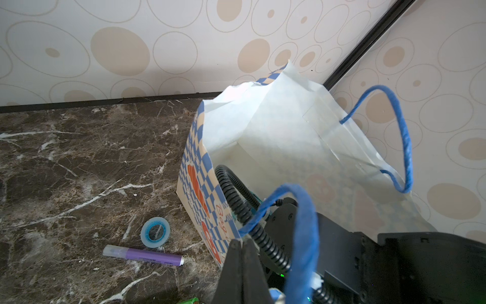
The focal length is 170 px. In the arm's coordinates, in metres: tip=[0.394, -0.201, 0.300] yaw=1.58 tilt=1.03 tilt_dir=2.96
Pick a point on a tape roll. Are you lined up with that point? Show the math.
Tape roll: pixel (157, 221)
Where the gripper would land if it went straight down: (196, 254)
Offset right in the picture ≈ -0.080 m
Offset up in the picture ≈ 0.052 m
Picture right, in the arm's axes = (cos(yaw), sin(yaw)) = (cos(1.58), sin(1.58)) = (-0.009, 1.000)
Picture up, in the arm's axes = (-sin(yaw), cos(yaw)) = (-1.000, -0.009)
Move = offset right × picture right + offset up × picture up = -0.080 × (-0.009, 1.000) + 0.052 × (-1.000, -0.009) = (-0.051, -0.080) m
New position = tip + move = (0.394, -0.201) + (-0.051, -0.080) = (0.343, -0.281) m
Distance to move = √((-0.051)² + (-0.080)²) = 0.095 m
Lined up (within 0.02 m)? 0.095 ≥ 0.02, so no
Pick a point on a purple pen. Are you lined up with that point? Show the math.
Purple pen: pixel (115, 251)
Where the gripper would land if it went straight down: (196, 254)
Offset right in the picture ≈ -0.137 m
Offset up in the picture ≈ 0.004 m
Picture right, in the arm's axes = (cos(yaw), sin(yaw)) = (cos(1.58), sin(1.58)) = (-0.009, 1.000)
Picture up, in the arm's axes = (-sin(yaw), cos(yaw)) = (-1.000, -0.009)
Move = offset right × picture right + offset up × picture up = -0.137 × (-0.009, 1.000) + 0.004 × (-1.000, -0.009) = (-0.003, -0.137) m
New position = tip + move = (0.394, -0.201) + (-0.003, -0.137) = (0.391, -0.338) m
Distance to move = √((-0.003)² + (-0.137)²) = 0.137 m
Lined up (within 0.02 m)? 0.137 ≥ 0.02, so no
